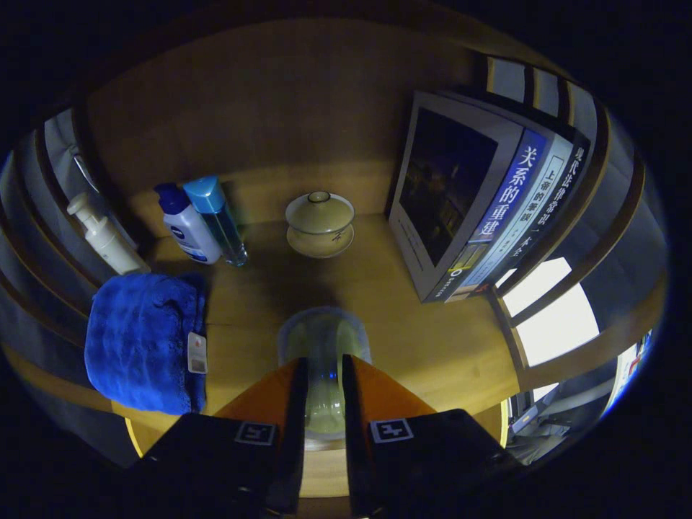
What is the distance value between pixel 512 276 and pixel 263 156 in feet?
1.195

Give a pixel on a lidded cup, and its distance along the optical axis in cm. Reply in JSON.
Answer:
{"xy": [319, 223], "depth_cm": 27.4}

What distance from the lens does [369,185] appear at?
347 millimetres

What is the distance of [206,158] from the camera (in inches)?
9.81

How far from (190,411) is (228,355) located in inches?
3.67

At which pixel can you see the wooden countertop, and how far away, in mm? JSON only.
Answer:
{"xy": [435, 339], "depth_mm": 253}

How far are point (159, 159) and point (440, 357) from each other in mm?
469

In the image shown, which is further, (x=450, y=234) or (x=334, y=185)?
(x=334, y=185)

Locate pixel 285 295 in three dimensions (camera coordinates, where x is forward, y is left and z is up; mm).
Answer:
(284, 75, -51)

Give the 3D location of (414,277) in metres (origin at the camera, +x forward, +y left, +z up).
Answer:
(0.300, -0.090, -0.027)

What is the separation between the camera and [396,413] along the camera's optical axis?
2.86 inches

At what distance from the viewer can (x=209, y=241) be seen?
0.891 ft

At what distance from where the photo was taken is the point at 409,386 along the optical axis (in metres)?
0.214

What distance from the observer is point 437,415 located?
0.062 m

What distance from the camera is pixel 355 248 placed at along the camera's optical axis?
1.120ft

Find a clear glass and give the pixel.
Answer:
(324, 353)

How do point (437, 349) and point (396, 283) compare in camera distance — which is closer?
point (437, 349)

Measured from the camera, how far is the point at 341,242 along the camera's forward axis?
312 millimetres

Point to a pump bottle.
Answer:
(106,238)

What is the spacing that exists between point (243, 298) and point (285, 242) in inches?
4.56

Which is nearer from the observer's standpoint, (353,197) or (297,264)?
(297,264)

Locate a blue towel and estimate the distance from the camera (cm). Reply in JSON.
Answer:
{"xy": [145, 342], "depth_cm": 15.7}
